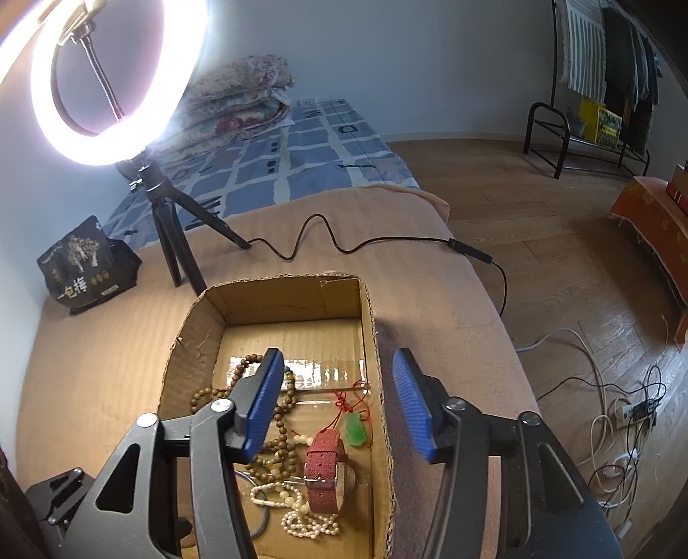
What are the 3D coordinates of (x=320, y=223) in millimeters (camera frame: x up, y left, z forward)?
(91, 27, 384)

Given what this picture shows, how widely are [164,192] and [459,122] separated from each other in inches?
67.06

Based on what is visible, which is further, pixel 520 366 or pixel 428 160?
pixel 428 160

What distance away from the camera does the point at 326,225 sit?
1.246 ft

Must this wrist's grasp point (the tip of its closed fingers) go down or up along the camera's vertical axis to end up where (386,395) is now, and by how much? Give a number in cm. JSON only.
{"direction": "down", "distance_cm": 6.2}

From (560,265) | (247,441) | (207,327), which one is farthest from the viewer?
(560,265)

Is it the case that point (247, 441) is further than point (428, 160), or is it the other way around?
point (428, 160)

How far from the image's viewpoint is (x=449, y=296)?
0.925 feet

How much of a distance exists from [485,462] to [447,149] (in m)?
1.570

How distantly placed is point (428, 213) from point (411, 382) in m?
0.346

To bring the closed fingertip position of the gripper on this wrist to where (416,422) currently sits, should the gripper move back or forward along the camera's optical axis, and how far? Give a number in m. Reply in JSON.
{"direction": "back", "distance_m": 0.052}

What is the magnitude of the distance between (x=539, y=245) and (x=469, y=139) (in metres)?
1.024

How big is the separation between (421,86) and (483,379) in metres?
1.570

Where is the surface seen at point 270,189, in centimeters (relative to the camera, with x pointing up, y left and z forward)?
(20.1, 14.4, 51.9)

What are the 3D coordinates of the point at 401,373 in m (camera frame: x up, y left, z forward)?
(-0.036, -0.026, 0.103)

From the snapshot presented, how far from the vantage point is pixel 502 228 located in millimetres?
799

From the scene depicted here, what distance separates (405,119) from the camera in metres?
1.305

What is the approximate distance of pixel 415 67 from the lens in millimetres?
1049

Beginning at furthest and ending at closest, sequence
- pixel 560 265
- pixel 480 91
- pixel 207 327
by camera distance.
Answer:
1. pixel 480 91
2. pixel 560 265
3. pixel 207 327

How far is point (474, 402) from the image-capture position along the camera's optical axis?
0.662 feet

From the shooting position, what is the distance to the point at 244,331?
0.273 metres

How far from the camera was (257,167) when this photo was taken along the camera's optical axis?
624 mm

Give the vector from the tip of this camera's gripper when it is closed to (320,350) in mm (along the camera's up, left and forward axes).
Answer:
(-26, 18, 119)

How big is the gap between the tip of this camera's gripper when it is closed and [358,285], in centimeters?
11.1

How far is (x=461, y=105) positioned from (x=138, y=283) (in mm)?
1774

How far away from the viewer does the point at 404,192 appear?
42.6cm

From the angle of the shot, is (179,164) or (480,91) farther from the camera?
(480,91)
